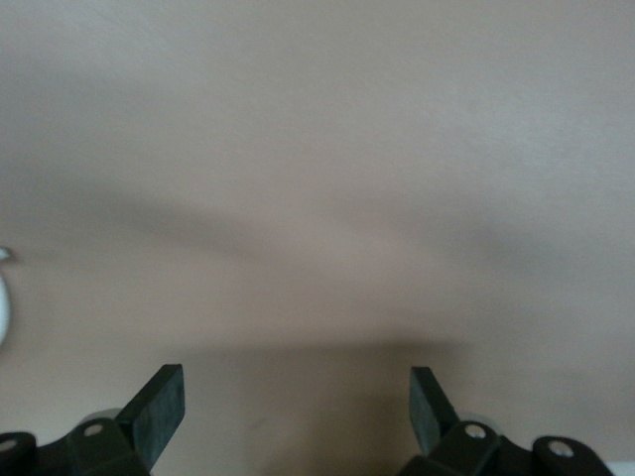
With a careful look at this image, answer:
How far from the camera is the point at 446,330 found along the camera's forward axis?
35.1 cm

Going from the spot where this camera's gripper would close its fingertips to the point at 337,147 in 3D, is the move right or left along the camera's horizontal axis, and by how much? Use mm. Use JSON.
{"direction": "right", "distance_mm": 24}

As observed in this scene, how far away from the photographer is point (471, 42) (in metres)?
0.278

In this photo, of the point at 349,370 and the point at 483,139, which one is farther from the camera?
the point at 349,370

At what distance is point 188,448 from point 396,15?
426 mm

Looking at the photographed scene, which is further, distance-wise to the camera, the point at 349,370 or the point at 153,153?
the point at 349,370

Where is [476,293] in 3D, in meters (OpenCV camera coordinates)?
(0.138, 0.045, 0.340)

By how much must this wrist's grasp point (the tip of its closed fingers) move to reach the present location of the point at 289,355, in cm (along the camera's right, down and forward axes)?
(-1.8, 4.2, 18.8)

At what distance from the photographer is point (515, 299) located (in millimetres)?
344

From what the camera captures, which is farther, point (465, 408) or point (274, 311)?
point (465, 408)

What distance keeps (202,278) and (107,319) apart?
0.095 metres

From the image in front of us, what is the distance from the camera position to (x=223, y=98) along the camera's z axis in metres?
0.283

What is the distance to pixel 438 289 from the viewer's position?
33.7 centimetres

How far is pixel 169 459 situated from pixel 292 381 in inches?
6.13

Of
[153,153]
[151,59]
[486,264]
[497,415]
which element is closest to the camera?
[151,59]

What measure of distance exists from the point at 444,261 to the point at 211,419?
266 mm

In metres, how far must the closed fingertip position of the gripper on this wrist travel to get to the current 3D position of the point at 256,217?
0.174

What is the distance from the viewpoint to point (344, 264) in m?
0.327

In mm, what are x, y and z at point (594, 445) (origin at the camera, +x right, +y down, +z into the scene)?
(287, 214, 400)

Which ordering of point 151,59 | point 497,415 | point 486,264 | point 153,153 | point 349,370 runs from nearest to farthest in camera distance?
point 151,59, point 153,153, point 486,264, point 349,370, point 497,415

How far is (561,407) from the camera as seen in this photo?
0.383 metres

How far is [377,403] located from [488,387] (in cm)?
10.9

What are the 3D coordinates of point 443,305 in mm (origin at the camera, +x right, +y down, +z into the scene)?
(109, 57, 343)

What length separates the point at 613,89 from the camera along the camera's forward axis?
0.957 feet

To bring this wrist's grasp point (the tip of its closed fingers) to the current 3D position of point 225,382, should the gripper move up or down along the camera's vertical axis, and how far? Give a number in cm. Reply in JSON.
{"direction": "down", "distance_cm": 6.9}

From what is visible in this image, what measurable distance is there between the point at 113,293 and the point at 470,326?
31.7 cm

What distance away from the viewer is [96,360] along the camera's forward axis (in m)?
0.346
